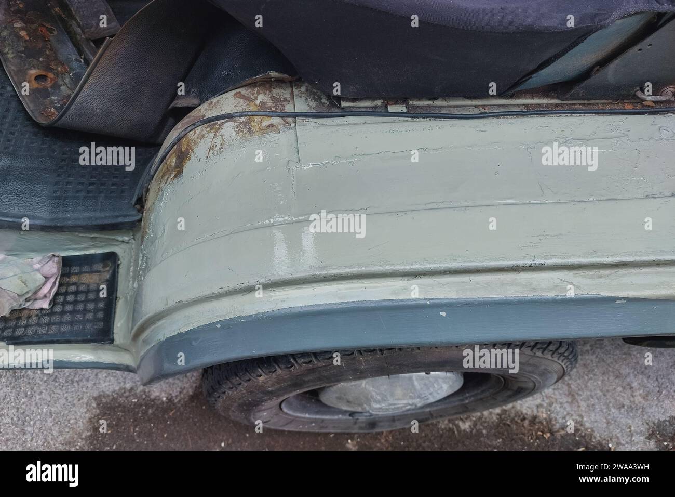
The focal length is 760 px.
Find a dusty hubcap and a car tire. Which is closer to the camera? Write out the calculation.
Dusty hubcap: at (391, 392), depth ≈ 139.9 cm
Car tire: at (316, 371), depth ≈ 115.4 cm
Compare the depths: 115.4 < 139.9
Closer to the camera: car tire
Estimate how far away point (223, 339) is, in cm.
103.8
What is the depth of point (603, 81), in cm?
113.0
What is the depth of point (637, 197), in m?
1.043
